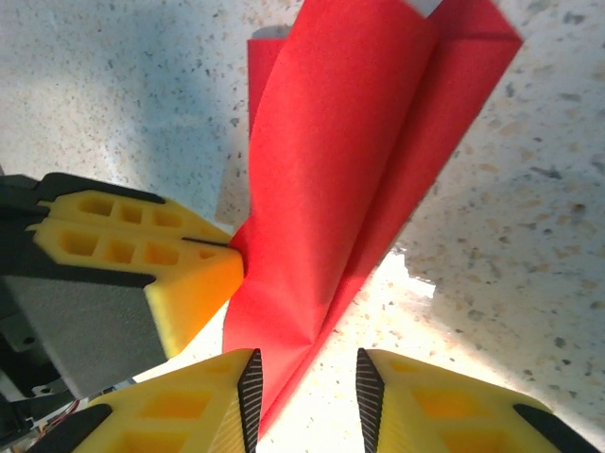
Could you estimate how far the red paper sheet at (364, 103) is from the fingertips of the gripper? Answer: Approximately 6.5 cm
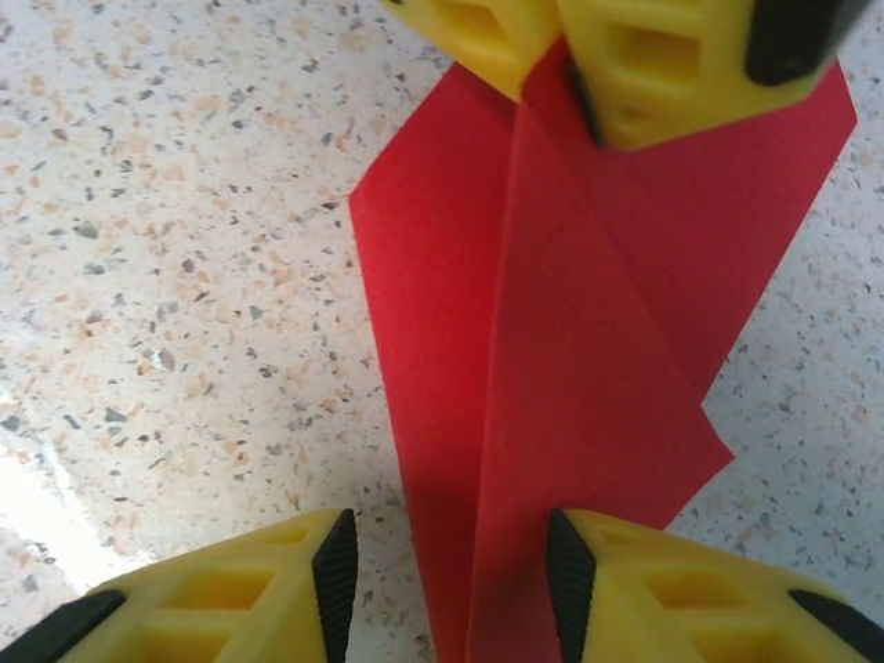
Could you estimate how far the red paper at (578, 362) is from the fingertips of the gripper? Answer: Approximately 3.7 cm
